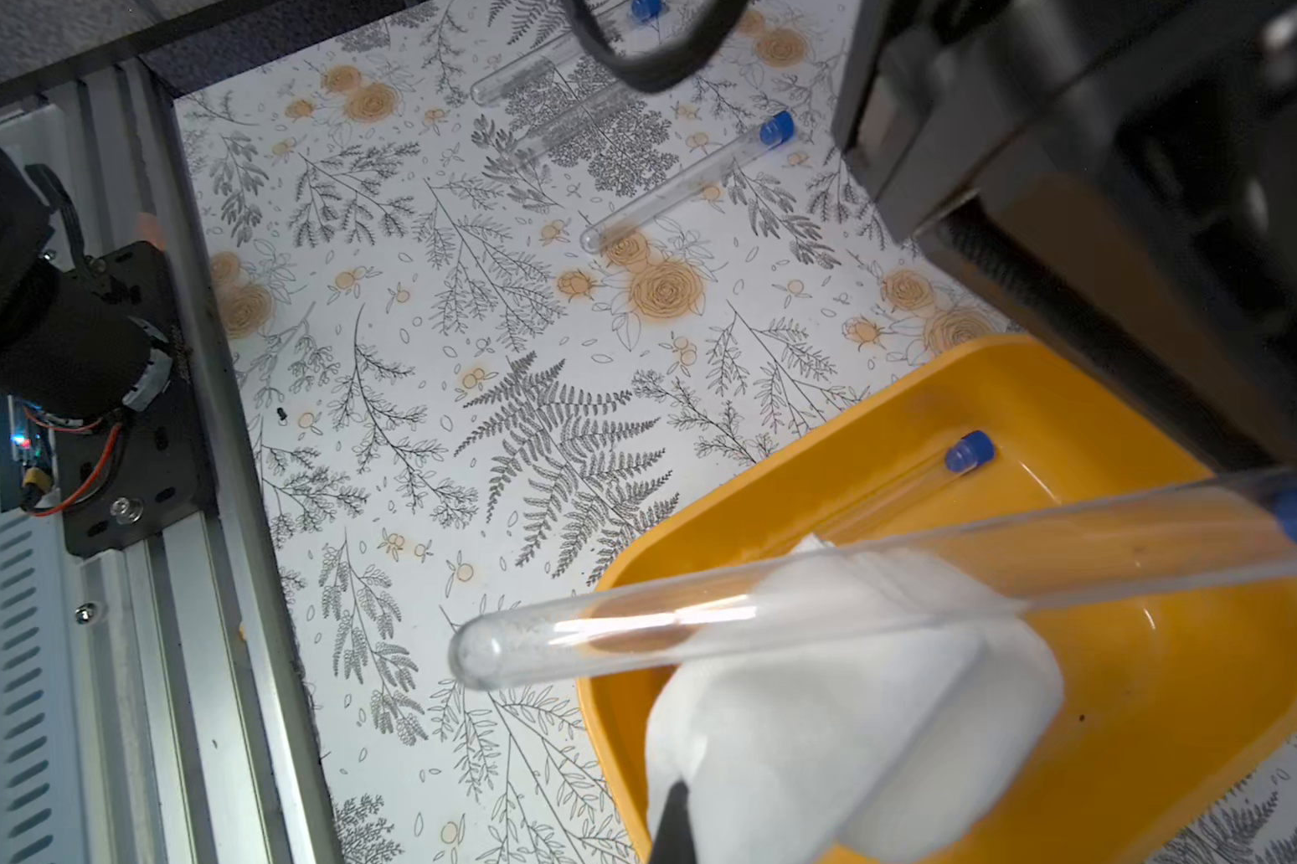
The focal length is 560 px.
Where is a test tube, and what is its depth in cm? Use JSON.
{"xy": [773, 132], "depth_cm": 36.7}
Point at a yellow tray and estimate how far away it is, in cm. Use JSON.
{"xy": [1191, 672], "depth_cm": 23.3}
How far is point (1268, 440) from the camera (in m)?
0.074
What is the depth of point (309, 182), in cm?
38.9
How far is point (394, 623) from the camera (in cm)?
27.4
